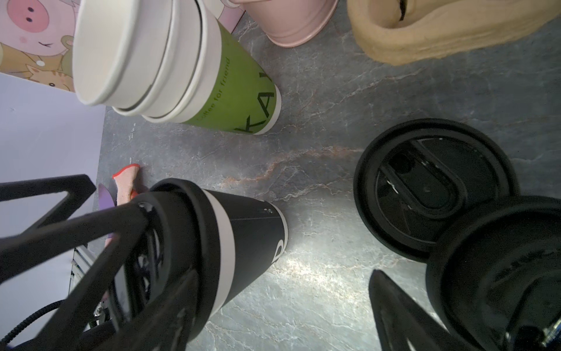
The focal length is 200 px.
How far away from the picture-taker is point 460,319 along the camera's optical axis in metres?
0.106

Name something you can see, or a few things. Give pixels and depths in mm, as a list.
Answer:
- pink cup (291, 21): 179 mm

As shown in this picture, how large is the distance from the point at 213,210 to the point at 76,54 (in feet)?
0.389

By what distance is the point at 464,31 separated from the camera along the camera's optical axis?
0.309 feet

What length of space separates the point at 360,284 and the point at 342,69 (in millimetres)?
178

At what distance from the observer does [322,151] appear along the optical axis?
0.189 m

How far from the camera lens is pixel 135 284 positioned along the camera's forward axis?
0.089 m

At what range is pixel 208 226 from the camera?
0.326ft

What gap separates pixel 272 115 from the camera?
0.673ft

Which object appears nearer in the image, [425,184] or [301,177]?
[425,184]

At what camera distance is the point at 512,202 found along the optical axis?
0.098m

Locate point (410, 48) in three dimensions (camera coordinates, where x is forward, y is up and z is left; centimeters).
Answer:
(10.8, 6.2, -7.1)

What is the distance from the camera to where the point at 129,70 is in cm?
9.6

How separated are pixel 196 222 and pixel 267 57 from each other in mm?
198

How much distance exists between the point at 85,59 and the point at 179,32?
5.9cm

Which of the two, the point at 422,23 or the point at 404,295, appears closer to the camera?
the point at 404,295

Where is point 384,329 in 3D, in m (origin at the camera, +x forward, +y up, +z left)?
(0.083, -0.063, -0.044)

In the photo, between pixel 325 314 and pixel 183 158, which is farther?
pixel 183 158
